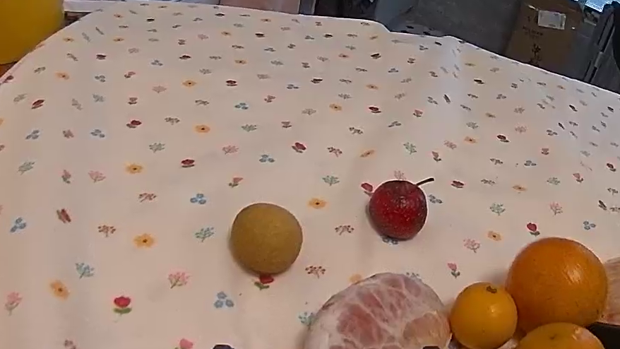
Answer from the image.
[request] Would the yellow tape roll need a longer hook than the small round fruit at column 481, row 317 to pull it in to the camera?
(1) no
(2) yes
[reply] (2) yes
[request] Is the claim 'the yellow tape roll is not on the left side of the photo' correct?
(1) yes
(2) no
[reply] (2) no
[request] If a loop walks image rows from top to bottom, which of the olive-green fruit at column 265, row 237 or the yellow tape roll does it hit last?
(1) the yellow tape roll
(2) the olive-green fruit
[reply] (2) the olive-green fruit
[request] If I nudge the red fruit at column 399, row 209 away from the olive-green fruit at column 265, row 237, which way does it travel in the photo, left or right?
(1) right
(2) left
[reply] (1) right
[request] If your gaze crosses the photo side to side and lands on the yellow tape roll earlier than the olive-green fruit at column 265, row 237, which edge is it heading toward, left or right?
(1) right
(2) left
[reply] (1) right
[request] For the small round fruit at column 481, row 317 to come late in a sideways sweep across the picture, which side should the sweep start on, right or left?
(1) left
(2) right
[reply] (1) left
